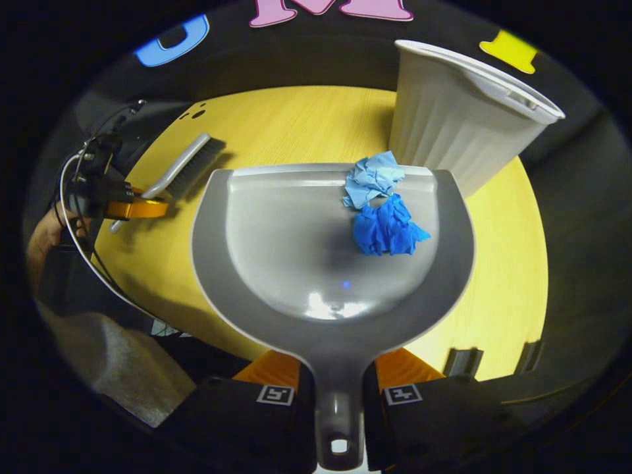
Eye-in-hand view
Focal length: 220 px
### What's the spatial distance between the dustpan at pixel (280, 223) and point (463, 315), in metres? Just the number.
0.269

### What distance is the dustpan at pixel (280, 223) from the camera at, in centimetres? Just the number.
16.9

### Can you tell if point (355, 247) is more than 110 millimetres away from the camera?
Yes

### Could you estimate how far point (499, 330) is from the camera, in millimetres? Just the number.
191

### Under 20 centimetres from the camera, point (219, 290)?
Yes

